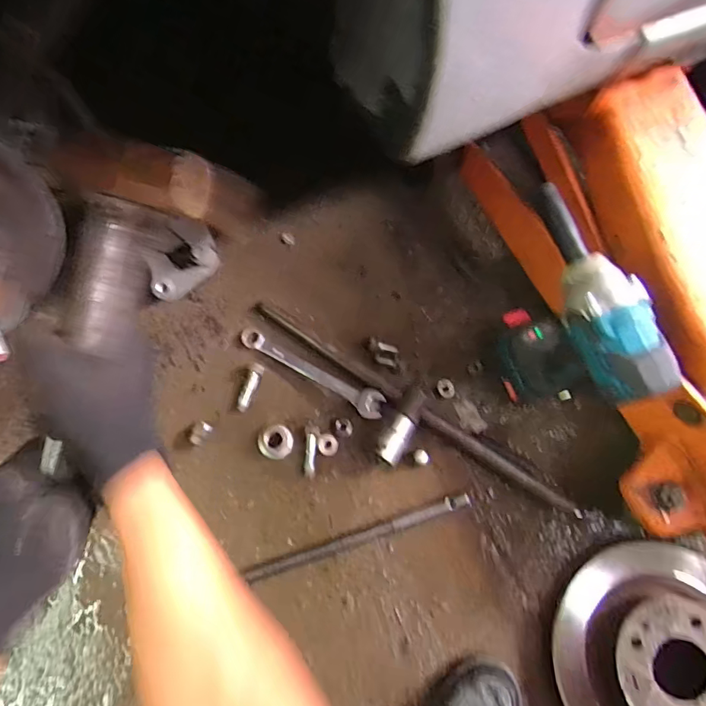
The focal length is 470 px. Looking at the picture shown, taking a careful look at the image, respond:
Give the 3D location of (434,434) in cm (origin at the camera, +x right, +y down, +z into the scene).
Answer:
(10.0, 10.0, 58.0)

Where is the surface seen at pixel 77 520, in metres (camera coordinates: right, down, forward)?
(-0.180, 0.110, 0.309)

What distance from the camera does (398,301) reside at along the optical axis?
646mm

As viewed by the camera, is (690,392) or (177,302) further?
(177,302)

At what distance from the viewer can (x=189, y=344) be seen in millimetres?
620

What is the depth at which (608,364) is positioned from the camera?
39.4 cm

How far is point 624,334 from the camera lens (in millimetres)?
392

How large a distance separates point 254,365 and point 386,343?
0.570 feet

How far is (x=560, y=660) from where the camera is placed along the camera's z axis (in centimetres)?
52.2

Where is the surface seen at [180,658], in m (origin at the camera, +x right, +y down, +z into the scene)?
(-0.098, 0.173, 0.266)

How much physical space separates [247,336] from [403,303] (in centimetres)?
21.5

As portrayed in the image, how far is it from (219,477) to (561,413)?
428 millimetres

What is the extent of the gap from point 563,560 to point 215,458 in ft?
1.43

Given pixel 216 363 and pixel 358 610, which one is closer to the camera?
pixel 358 610

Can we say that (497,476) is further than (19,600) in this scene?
Yes

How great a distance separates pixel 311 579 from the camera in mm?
553

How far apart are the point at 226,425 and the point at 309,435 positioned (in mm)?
107

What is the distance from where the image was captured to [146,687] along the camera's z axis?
0.27 meters

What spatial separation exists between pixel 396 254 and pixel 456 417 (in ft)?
0.78

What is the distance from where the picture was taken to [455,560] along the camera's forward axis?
1.850 ft

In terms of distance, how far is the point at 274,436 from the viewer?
1.899 feet
